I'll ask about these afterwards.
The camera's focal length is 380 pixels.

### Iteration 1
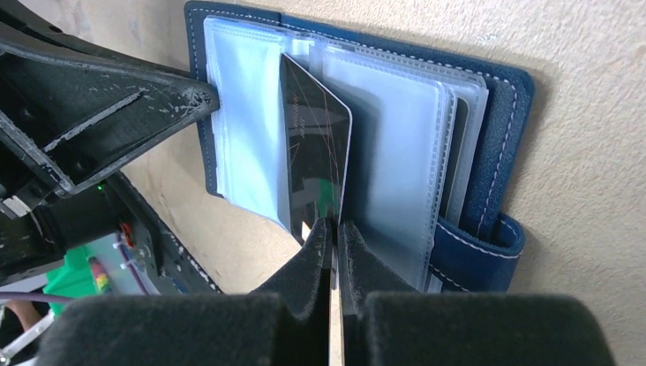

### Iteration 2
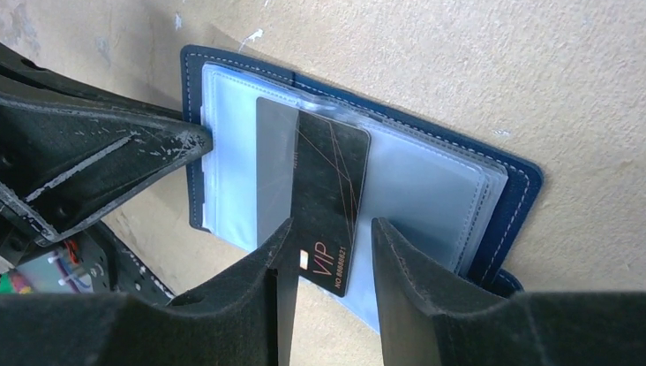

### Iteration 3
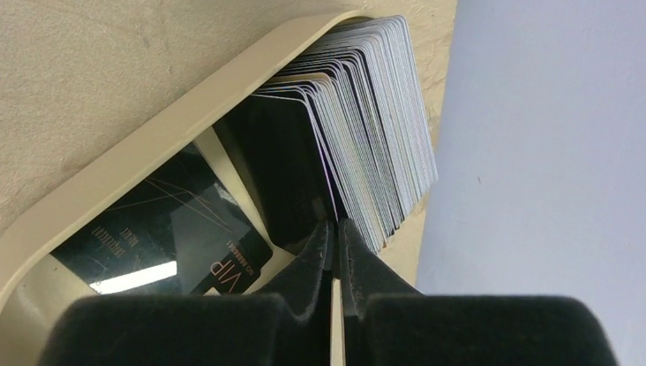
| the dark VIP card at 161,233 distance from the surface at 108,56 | 0.070m. |
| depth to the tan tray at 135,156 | 0.126m. |
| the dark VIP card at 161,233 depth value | 0.159m. |
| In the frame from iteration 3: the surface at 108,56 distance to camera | 0.138m. |
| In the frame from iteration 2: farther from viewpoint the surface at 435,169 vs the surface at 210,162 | The surface at 210,162. |
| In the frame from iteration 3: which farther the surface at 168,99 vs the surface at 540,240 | The surface at 540,240. |
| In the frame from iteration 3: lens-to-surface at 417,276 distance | 0.358m. |
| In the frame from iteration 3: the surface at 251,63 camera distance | 0.151m. |
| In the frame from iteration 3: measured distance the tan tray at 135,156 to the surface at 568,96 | 0.267m. |
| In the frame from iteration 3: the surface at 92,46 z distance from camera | 0.134m. |
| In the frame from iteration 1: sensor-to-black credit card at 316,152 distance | 0.149m. |
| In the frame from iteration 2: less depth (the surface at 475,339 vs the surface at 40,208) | The surface at 475,339. |
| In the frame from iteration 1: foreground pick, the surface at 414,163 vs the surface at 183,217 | The surface at 414,163. |
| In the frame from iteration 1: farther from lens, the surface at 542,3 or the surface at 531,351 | The surface at 542,3. |
